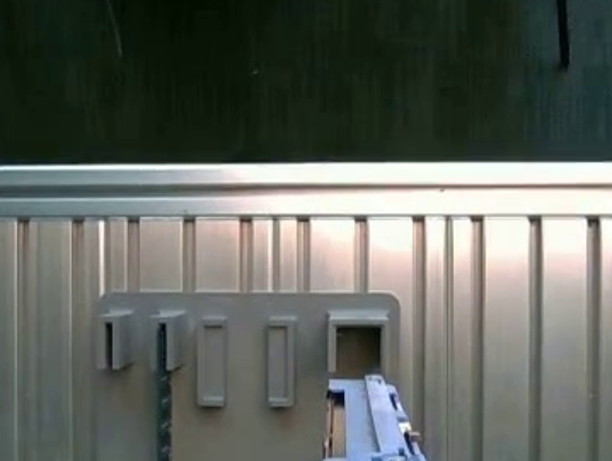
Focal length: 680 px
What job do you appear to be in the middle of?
Possibly inserting or removing parts at a slotted board.
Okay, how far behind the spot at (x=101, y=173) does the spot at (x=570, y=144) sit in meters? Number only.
0.75
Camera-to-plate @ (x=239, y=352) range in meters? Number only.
0.45
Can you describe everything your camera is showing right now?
A grey board with rounded corners and a row of raised rectangular sockets rests on a ribbed, silvery metal surface. A pale blue-violet device reaches in at the bottom, just below the socket at the right end of the board, and a thin dark strip runs down from one of the sockets on the left. Beyond the metal edge, the top of the view is a dark, greenish-black area.
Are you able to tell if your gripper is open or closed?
No, it's not clear from this view.
